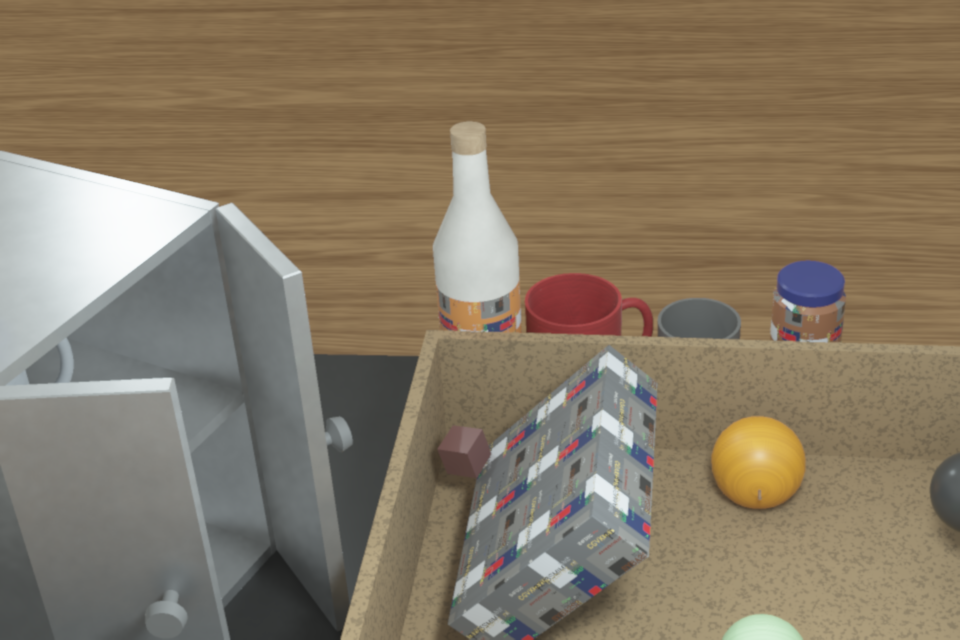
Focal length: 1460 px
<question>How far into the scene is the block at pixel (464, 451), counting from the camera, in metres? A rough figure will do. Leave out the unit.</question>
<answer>1.2</answer>
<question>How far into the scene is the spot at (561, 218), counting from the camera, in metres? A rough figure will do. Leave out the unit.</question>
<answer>3.2</answer>
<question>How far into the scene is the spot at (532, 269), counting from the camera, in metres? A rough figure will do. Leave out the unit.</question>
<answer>3.0</answer>
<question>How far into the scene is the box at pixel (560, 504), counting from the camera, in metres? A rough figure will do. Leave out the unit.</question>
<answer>1.1</answer>
